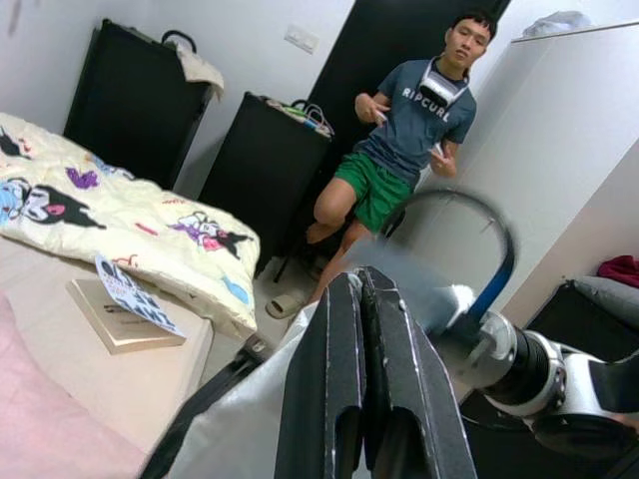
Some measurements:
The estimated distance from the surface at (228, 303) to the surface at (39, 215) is 45.6 cm.
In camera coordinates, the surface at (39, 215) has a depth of 89.5 cm.
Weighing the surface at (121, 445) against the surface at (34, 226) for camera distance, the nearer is the surface at (121, 445).
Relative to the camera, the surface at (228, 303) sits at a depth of 93.6 cm.
